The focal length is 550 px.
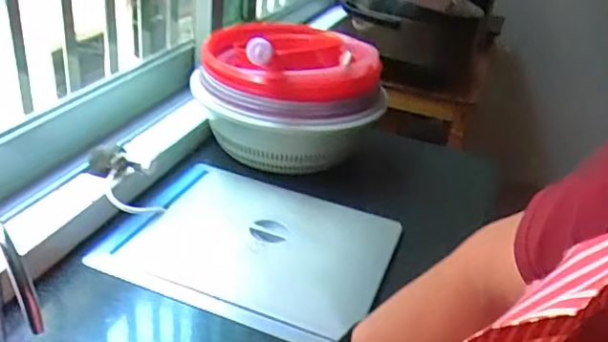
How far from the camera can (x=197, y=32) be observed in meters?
1.251

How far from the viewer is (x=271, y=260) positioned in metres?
0.680

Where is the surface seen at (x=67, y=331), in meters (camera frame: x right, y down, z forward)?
(-0.249, 0.168, 0.583)

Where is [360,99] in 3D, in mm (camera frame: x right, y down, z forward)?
(86, -107, 833)

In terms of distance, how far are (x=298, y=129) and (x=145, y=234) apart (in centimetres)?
25.8

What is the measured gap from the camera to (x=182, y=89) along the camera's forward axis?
1.057 meters

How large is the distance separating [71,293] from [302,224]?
296 mm

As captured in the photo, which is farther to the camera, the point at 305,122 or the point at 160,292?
the point at 305,122

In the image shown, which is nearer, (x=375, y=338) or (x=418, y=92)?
(x=375, y=338)

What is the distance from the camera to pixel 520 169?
1598 millimetres

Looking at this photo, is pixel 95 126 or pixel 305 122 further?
pixel 95 126

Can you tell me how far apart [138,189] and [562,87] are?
125.6 centimetres

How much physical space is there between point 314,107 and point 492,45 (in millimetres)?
1249

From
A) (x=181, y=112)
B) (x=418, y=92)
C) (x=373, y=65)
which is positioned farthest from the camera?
(x=418, y=92)

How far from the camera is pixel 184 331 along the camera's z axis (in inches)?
23.86

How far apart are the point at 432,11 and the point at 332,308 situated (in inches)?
40.72

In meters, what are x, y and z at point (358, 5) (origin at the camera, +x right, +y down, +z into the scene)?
(0.150, -0.452, 1.509)

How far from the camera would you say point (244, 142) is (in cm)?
85.3

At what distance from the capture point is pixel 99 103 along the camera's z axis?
0.890m

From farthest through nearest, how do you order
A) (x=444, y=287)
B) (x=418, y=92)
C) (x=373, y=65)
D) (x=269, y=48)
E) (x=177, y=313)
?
(x=418, y=92), (x=373, y=65), (x=269, y=48), (x=177, y=313), (x=444, y=287)

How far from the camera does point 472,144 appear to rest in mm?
1507

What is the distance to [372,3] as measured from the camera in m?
1.442

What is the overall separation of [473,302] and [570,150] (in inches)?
57.09
